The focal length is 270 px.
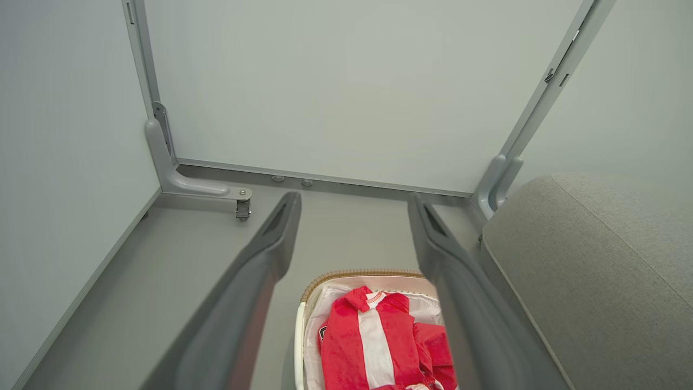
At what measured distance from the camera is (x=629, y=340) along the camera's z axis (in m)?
0.35

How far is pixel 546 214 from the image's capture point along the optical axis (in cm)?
51.8

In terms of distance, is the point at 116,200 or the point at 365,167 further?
the point at 365,167

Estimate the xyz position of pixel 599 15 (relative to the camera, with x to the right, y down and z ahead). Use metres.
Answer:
(0.622, -0.466, 0.597)

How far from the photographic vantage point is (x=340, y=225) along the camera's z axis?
78.3 centimetres

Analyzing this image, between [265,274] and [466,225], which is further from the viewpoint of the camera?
[466,225]

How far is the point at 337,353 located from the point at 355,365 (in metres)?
0.04

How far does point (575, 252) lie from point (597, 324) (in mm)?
121

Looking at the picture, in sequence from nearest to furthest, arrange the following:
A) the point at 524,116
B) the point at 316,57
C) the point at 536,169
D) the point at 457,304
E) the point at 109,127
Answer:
the point at 457,304 < the point at 109,127 < the point at 316,57 < the point at 524,116 < the point at 536,169

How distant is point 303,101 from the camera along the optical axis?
2.213 ft

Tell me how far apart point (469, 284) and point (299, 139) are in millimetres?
719

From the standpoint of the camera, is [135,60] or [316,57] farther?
[316,57]

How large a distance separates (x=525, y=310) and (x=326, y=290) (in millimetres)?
418

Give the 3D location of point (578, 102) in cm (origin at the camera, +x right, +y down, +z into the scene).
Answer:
(67.4, -29.8, 73.3)

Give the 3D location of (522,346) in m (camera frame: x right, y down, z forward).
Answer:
(0.037, 0.031, 0.054)

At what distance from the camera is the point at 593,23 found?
1.997 ft

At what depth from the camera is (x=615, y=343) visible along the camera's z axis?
1.202 ft

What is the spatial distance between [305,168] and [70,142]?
520 millimetres

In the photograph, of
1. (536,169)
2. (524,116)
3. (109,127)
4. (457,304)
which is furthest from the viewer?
(536,169)

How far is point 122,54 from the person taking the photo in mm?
441

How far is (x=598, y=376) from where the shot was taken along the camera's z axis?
37.9cm

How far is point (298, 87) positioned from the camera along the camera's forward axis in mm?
652

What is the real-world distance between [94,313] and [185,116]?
492 mm
